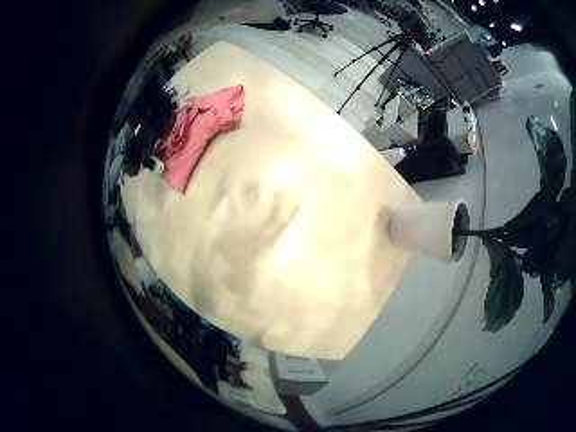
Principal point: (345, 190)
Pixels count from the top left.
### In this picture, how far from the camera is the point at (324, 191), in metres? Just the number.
0.353

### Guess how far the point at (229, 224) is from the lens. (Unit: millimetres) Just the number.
244

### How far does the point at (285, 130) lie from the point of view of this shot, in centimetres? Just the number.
32.1

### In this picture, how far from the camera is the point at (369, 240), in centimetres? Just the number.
39.7

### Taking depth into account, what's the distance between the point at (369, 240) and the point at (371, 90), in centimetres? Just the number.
188.2

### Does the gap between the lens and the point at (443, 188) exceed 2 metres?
no

